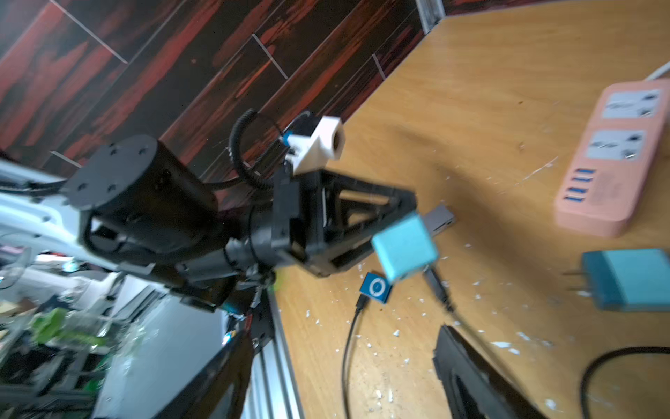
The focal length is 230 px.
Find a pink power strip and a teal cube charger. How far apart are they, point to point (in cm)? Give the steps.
Pink power strip: at (613, 160), depth ≈ 21.8 cm
Teal cube charger: at (404, 246), depth ≈ 14.6 cm
Offset across the image ≈ 22.5 cm
Depth offset = 21.8 - 14.6 = 7.2 cm
Total distance = √(offset across the image² + depth offset²) = √(22.5² + 7.2²) = 23.6 cm
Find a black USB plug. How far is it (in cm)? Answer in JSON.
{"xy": [435, 286], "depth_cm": 28.2}
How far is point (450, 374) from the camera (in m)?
0.080
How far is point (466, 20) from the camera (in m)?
0.543
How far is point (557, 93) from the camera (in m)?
0.317
